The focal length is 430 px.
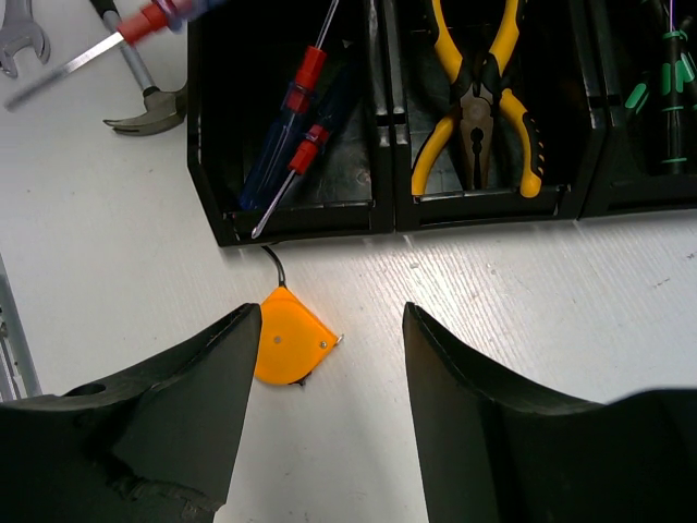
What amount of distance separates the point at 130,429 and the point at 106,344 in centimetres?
29.1

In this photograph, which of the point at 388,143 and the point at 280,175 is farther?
the point at 280,175

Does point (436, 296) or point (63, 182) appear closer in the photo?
point (436, 296)

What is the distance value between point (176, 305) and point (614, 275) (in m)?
0.316

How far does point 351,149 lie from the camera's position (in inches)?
12.69

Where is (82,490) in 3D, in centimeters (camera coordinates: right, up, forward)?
(-3.6, -3.0, 5.7)

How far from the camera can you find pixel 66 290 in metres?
0.323

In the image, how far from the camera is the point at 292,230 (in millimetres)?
293

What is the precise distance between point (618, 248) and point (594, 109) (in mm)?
113

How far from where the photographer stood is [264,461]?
29.0 centimetres

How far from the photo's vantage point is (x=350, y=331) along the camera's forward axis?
0.302 meters

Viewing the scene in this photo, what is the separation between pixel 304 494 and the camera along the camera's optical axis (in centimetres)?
28.4

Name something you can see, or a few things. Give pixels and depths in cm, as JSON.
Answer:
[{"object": "tray", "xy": [381, 109], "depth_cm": 24.5}, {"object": "green-handled screwdrivers", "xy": [675, 76], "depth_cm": 27.9}]

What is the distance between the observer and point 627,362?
286 millimetres

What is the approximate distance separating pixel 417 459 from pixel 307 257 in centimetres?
15.8

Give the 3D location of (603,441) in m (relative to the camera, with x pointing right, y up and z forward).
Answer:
(0.024, -0.016, 0.039)

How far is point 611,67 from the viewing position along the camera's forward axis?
239 millimetres

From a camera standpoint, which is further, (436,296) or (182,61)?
(182,61)
